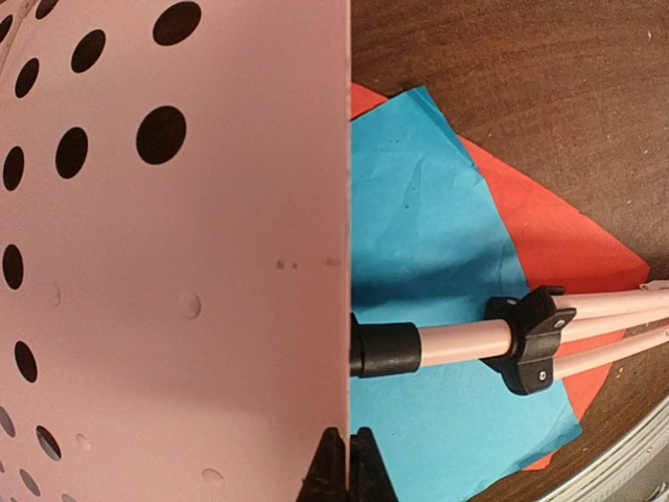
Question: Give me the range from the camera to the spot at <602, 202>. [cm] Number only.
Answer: 20.6

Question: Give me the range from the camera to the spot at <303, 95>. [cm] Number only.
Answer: 9.2

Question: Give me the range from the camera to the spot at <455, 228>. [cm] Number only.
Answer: 18.7

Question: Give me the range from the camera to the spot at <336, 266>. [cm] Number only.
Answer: 9.4

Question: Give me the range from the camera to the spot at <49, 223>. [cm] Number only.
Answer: 10.1

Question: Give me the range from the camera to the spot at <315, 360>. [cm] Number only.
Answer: 9.6

